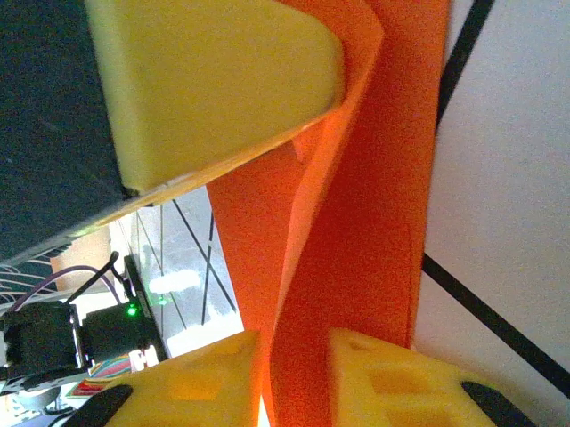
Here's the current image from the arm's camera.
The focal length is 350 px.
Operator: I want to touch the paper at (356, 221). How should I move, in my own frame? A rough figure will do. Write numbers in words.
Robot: Right by two centimetres; up by three centimetres; forward by one centimetre.
